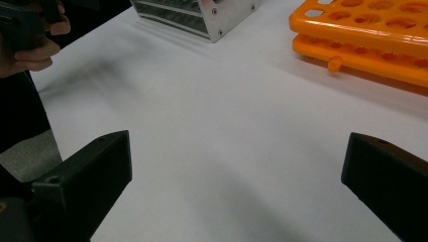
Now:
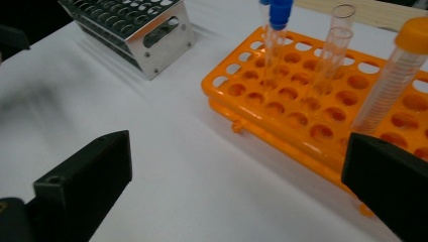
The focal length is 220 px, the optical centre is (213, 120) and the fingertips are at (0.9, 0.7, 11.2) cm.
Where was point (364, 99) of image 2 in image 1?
out of view
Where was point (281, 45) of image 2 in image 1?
out of view
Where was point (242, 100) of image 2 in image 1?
[351, 21]
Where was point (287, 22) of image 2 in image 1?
out of view
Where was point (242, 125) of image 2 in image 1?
[342, 61]
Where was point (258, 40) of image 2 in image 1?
out of view
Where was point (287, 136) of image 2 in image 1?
[421, 50]
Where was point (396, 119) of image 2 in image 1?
out of view
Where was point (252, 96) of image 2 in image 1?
[359, 21]
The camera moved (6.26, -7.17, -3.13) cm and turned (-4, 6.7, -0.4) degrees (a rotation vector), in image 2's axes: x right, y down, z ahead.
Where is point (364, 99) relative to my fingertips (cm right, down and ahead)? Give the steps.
Same point in image 1: out of view, so can't triangulate
Estimated depth ~ 19.0 cm
Right of the camera = (x - centre x) * depth / focal length = (364 - 213) * 19.0 / 220 = 13.0 cm
Down from the camera = (y - centre y) * depth / focal length = (99 - 120) * 19.0 / 220 = -1.8 cm
Offset = (right, down, depth) - fingertips = (13.0, -1.8, 19.0) - (0.9, 0.7, 11.2) = (12.1, -2.5, 7.8) cm
If I closed now, would that point be between the fingertips? no
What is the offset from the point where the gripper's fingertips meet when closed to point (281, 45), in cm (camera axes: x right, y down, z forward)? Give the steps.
Same point in image 1: out of view, so can't triangulate
Estimated depth ~ 17.9 cm
Right of the camera = (x - centre x) * depth / focal length = (281 - 213) * 17.9 / 220 = 5.5 cm
Down from the camera = (y - centre y) * depth / focal length = (45 - 120) * 17.9 / 220 = -6.1 cm
Offset = (right, down, depth) - fingertips = (5.5, -6.1, 17.9) - (0.9, 0.7, 11.2) = (4.6, -6.8, 6.7) cm
If I closed now, would that point be between the fingertips? no
